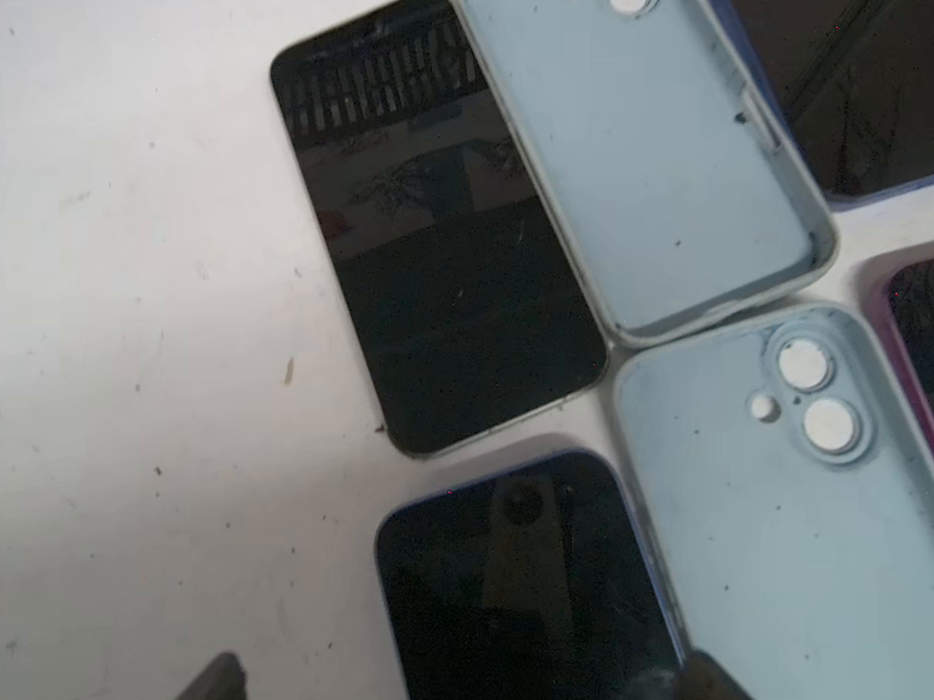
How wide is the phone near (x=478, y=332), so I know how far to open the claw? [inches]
2.7in
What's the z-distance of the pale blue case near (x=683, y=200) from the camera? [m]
0.184m
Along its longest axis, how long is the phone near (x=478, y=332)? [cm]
14.5cm
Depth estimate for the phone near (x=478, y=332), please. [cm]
17.3cm
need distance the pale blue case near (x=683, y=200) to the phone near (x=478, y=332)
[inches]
3.1in
